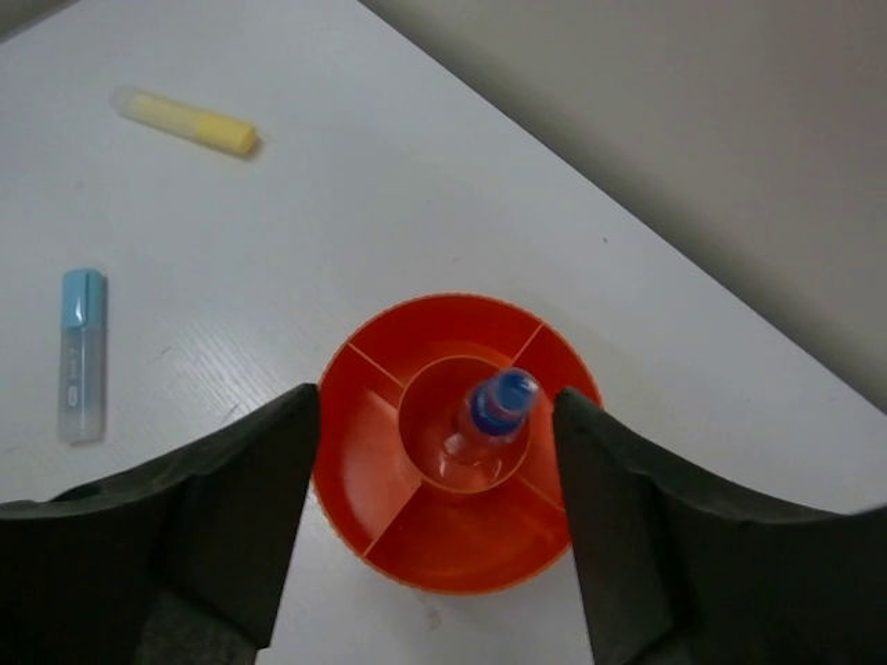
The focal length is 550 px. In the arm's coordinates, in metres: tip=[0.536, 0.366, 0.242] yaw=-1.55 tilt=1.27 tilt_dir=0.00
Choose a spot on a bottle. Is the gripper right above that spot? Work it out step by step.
Bottle: pixel (494, 412)
Where the gripper would land: (425, 465)
Error right in the picture ≈ 0.027 m
Error up in the picture ≈ 0.015 m
Picture right, in the arm's axes = (cos(yaw), sin(yaw)) = (cos(-1.55), sin(-1.55)) = (0.021, -1.000)
Picture up, in the arm's axes = (-sin(yaw), cos(yaw)) = (1.000, 0.021)
Move = error right × picture right + error up × picture up = 0.027 × (0.021, -1.000) + 0.015 × (1.000, 0.021) = (0.016, -0.027) m
Target = tip + move = (0.536, 0.366) + (0.016, -0.027) = (0.552, 0.339) m
Distance to move = √(0.016² + (-0.027)²) = 0.031 m
Lined up (within 0.02 m)? 0.031 ≥ 0.02, so no
